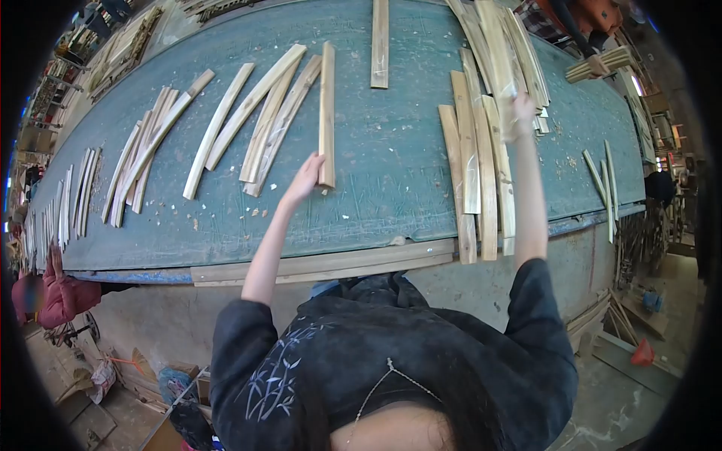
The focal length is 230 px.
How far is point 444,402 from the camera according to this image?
0.417 ft

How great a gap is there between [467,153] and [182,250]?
2.556 ft

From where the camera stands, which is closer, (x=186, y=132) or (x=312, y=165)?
(x=312, y=165)

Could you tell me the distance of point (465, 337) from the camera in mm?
205

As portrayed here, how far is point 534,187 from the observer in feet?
0.950

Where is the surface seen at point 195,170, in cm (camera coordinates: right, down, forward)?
(-43.4, -15.0, 47.8)

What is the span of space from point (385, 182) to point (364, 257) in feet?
0.604

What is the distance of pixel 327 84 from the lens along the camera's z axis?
45.5cm

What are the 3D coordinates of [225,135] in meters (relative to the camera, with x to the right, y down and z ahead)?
(-0.352, -0.239, 0.490)

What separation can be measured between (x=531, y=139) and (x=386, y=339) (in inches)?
14.76

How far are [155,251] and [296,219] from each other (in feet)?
1.551

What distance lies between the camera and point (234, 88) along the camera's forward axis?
0.481 metres

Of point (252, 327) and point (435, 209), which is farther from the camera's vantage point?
point (435, 209)

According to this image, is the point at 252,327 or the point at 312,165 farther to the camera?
the point at 312,165

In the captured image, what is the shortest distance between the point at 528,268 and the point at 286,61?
702mm

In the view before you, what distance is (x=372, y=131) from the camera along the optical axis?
20.95 inches

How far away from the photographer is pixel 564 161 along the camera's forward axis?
579 millimetres

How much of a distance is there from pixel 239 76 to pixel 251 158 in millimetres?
274

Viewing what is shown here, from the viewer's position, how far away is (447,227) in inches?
20.68

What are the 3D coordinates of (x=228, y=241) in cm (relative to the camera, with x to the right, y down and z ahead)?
(-32.4, 3.4, 49.8)

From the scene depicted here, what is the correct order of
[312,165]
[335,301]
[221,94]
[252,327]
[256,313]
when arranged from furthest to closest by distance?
1. [221,94]
2. [312,165]
3. [335,301]
4. [256,313]
5. [252,327]

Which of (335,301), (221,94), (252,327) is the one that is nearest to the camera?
(252,327)

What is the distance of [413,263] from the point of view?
553mm
